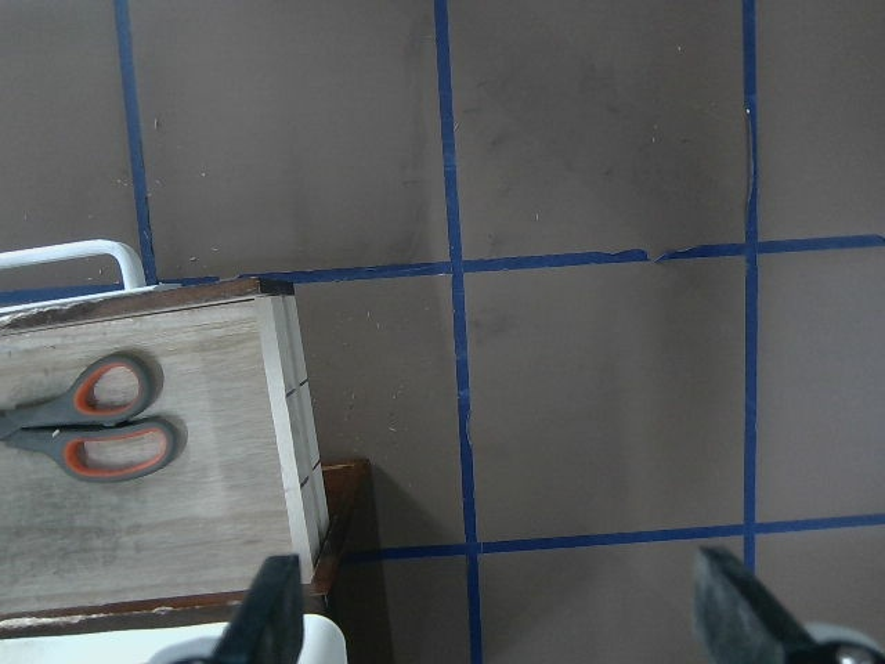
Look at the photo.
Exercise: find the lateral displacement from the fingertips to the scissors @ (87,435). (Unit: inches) left: 9.1 in
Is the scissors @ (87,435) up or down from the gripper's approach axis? down
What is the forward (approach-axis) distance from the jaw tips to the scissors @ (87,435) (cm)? about 22.7 cm
